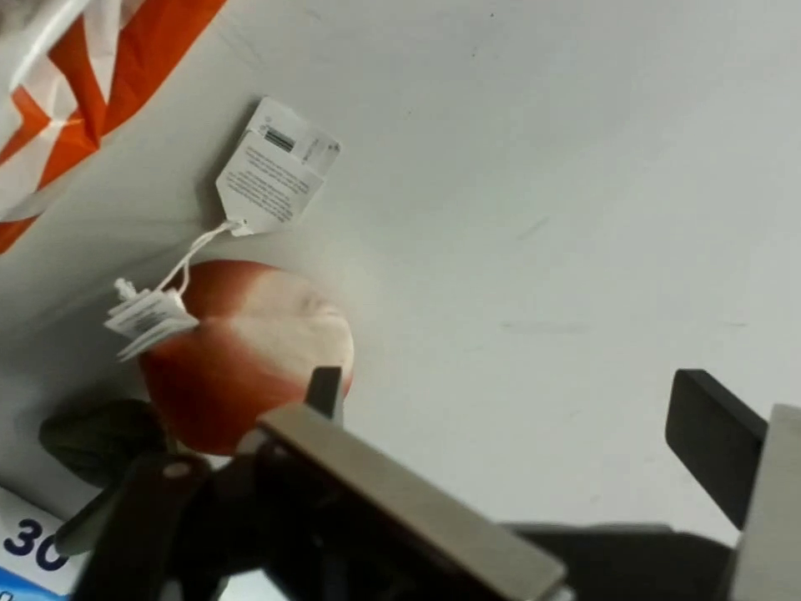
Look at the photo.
**Question:** Roughly how long would you say the small tag at 273,178 is? Answer in metres.
**Answer:** 0.05 metres

**Question:** Find the true width of the small tag at 273,178. Answer in metres.
**Answer:** 0.03 metres

**Question:** I'd like the distance from the camera to the small tag at 273,178. Answer in metres.
**Answer:** 0.23 metres

